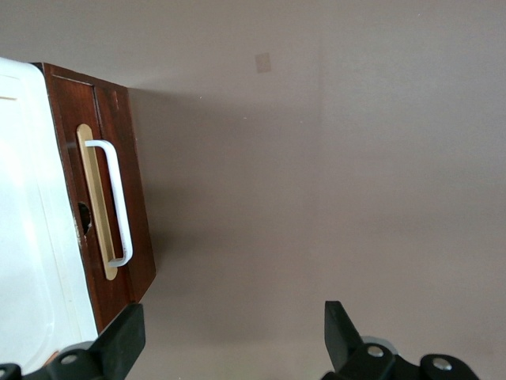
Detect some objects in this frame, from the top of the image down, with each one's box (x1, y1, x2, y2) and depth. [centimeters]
- white plastic tray: [0, 59, 97, 373]; 29.7 cm
- brown wooden cabinet: [36, 63, 155, 332]; 36.8 cm

